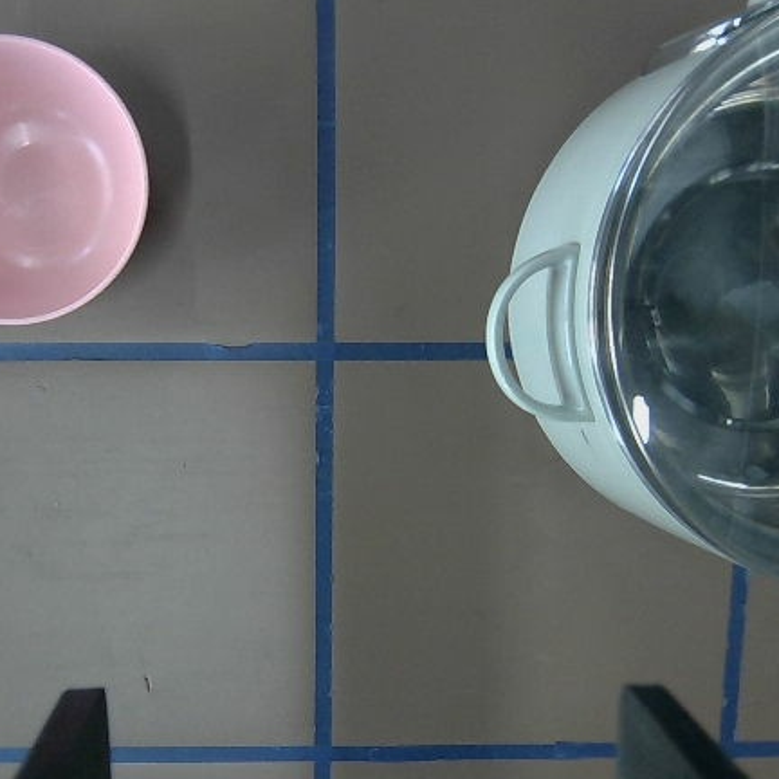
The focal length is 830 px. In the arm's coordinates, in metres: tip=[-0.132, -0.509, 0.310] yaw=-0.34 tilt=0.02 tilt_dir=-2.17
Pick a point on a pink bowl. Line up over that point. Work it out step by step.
Pink bowl: at (6, 174)
Spot straight below the gripper: (318, 440)
Gap right in the picture ≈ -0.164 m
Gap up in the picture ≈ 0.147 m
Picture right, in the arm's axes = (cos(yaw), sin(yaw)) = (cos(-0.34), sin(-0.34)) = (0.943, -0.333)
Picture up, in the arm's axes = (-sin(yaw), cos(yaw)) = (0.333, 0.943)
Move = gap right * picture right + gap up * picture up = -0.164 * (0.943, -0.333) + 0.147 * (0.333, 0.943) = (-0.106, 0.193) m
Goal = tip + move = (-0.132, -0.509) + (-0.106, 0.193) = (-0.238, -0.316) m
Distance to move = sqrt((-0.106)^2 + 0.193^2) = 0.220 m
Lined up to begin with (within 0.02 m)? 0.220 >= 0.02, so no
